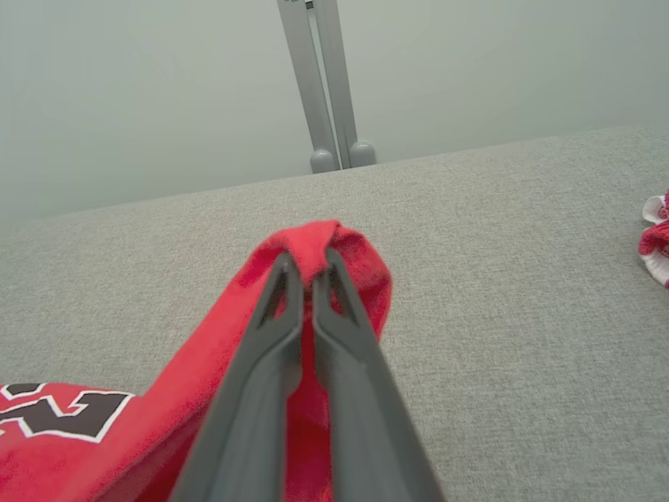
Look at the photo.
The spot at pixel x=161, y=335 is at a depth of 283 mm.
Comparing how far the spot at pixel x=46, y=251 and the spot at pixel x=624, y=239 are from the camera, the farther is the spot at pixel x=46, y=251.
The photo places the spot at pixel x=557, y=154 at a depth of 380 mm.
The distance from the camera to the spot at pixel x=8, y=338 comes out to 307 mm.
